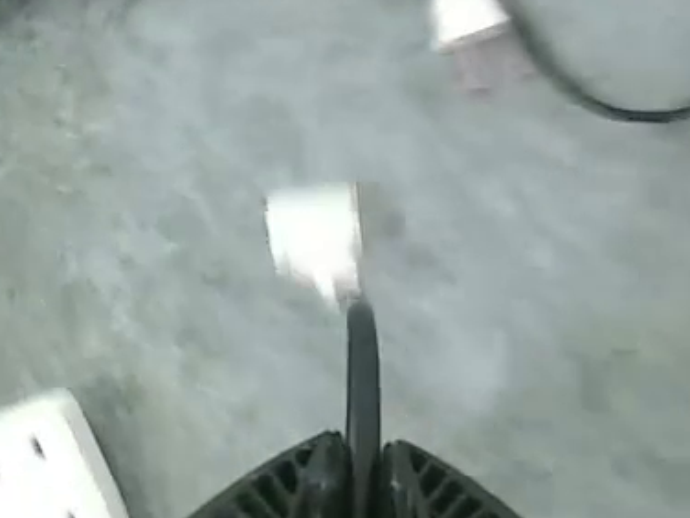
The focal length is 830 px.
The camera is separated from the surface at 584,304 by 9.8 in.
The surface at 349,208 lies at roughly 9.8 in from the camera.
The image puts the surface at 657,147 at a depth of 10.0 in.
